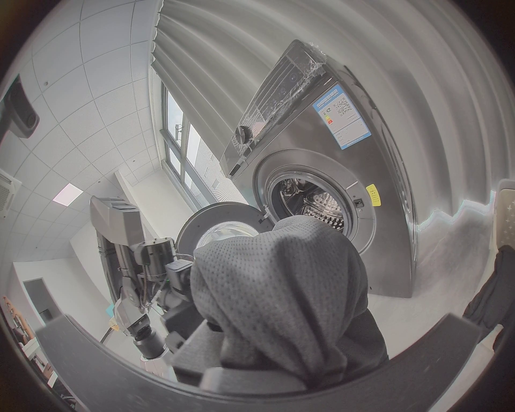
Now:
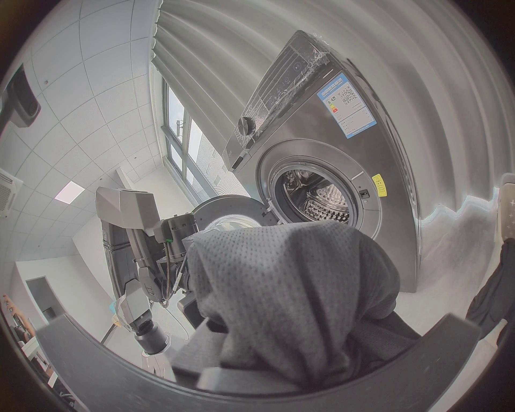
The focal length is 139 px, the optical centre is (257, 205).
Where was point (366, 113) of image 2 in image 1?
[361, 124]
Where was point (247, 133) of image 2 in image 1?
[244, 141]
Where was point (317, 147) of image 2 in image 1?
[312, 157]
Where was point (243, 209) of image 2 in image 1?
[240, 216]
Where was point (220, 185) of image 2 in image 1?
[219, 189]
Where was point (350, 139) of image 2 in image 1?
[345, 150]
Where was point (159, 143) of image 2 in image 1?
[158, 147]
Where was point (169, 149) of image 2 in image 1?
[167, 152]
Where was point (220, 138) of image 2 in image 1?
[218, 143]
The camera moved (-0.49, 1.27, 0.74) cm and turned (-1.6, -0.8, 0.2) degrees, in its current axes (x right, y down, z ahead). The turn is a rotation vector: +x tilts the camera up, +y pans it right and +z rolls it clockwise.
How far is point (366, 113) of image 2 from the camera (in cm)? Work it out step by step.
Same point in image 1: (361, 124)
Lens distortion: too large to triangulate
Estimated depth ≈ 17.9 cm
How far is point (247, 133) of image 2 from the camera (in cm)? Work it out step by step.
Same point in image 1: (244, 141)
Lens distortion: too large to triangulate
Estimated depth ≈ 39.5 cm
